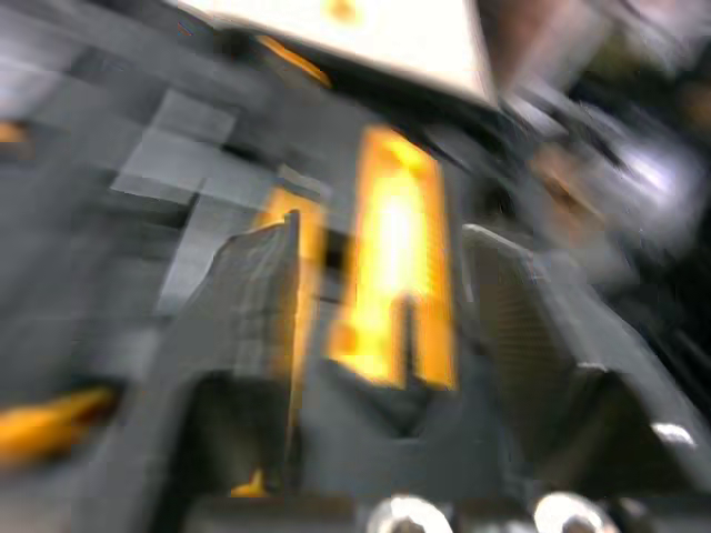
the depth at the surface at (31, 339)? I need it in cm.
around 11.1 cm

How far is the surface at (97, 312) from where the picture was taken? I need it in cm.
around 12.1 cm

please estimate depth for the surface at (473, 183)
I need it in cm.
around 23.9 cm

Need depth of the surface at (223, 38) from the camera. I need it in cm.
around 25.1 cm

